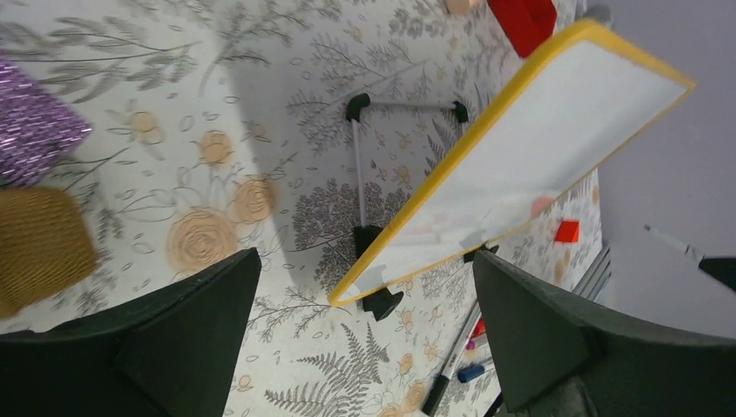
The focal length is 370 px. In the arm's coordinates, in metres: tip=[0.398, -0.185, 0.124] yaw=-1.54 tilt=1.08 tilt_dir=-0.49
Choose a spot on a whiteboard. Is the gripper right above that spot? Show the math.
Whiteboard: pixel (588, 90)
Where the gripper would land: (242, 242)
Error right in the picture ≈ 0.093 m
Error up in the picture ≈ 0.076 m
Picture right, in the arm's axes = (cos(yaw), sin(yaw)) = (cos(-1.54), sin(-1.54)) = (0.031, -1.000)
Picture up, in the arm's axes = (-sin(yaw), cos(yaw)) = (1.000, 0.031)
Move = error right × picture right + error up × picture up = 0.093 × (0.031, -1.000) + 0.076 × (1.000, 0.031) = (0.079, -0.091) m
New position = tip + move = (0.398, -0.185) + (0.079, -0.091) = (0.477, -0.276) m
Length of the move = √(0.079² + (-0.091)²) = 0.121 m
Lined up (within 0.02 m)? 0.121 ≥ 0.02, so no
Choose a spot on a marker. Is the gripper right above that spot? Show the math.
Marker: pixel (433, 400)
Where the gripper would land: (242, 242)
Error right in the picture ≈ 0.197 m
Error up in the picture ≈ -0.166 m
Picture right, in the arm's axes = (cos(yaw), sin(yaw)) = (cos(-1.54), sin(-1.54)) = (0.031, -1.000)
Picture up, in the arm's axes = (-sin(yaw), cos(yaw)) = (1.000, 0.031)
Move = error right × picture right + error up × picture up = 0.197 × (0.031, -1.000) + (-0.166) × (1.000, 0.031) = (-0.160, -0.202) m
New position = tip + move = (0.398, -0.185) + (-0.160, -0.202) = (0.238, -0.387) m
Length of the move = √((-0.160)² + (-0.202)²) = 0.258 m
Lined up (within 0.02 m)? 0.258 ≥ 0.02, so no
